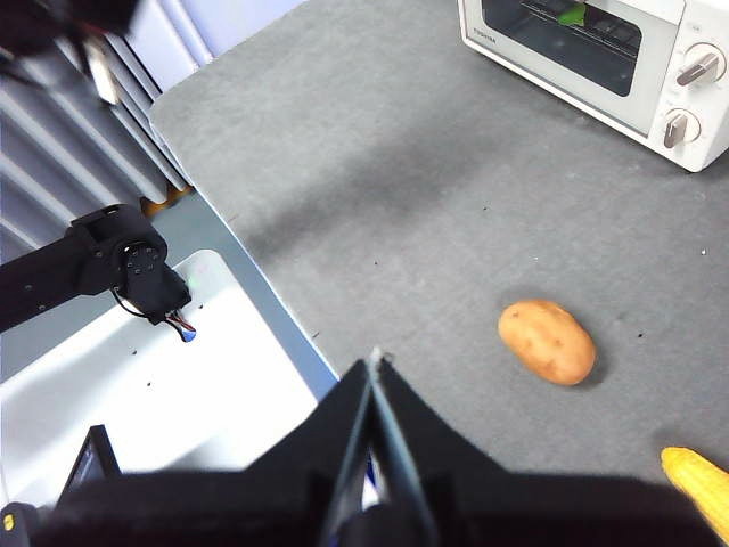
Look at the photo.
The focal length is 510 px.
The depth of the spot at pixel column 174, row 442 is 54.6 cm.
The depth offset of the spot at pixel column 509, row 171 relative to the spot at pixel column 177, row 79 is -86.8 cm.
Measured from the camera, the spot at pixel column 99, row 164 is 157.8 cm away.
